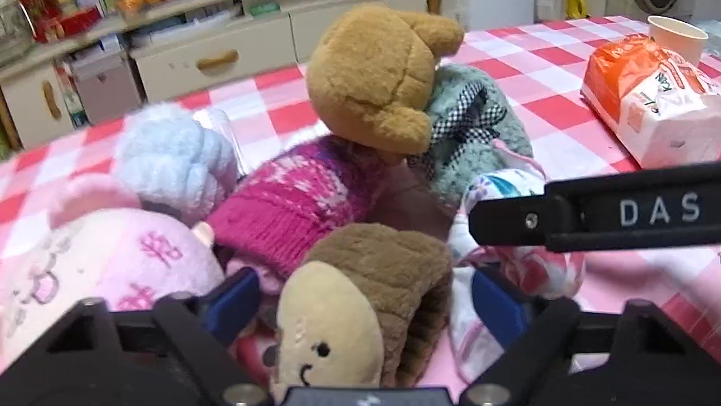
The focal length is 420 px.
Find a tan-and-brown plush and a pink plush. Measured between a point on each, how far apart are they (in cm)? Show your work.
Tan-and-brown plush: at (371, 67), depth ≈ 17.1 cm
Pink plush: at (118, 252), depth ≈ 11.3 cm
Offset in the image plane ≈ 10.7 cm
Depth offset = 17.1 − 11.3 = 5.8 cm
Straight-line distance = √(offset in the image plane² + depth offset²) = √(10.7² + 5.8²) = 12.2 cm
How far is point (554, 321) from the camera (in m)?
0.079
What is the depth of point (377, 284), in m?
0.118
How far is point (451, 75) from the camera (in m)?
0.202
